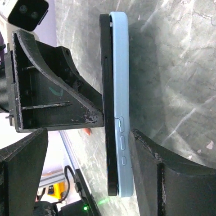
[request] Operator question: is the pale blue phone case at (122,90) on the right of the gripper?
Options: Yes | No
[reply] Yes
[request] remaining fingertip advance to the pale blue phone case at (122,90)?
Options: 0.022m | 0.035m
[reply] 0.022m
